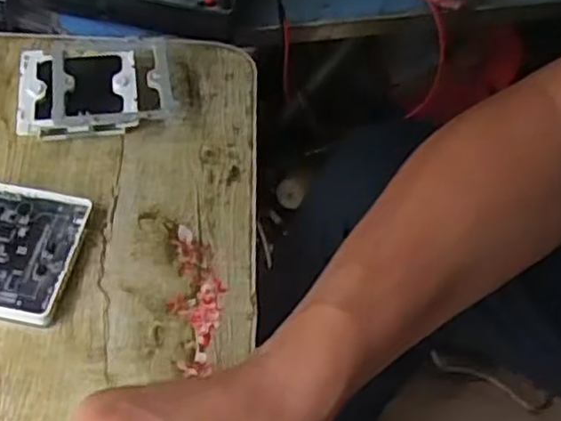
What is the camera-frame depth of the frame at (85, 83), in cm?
51.2
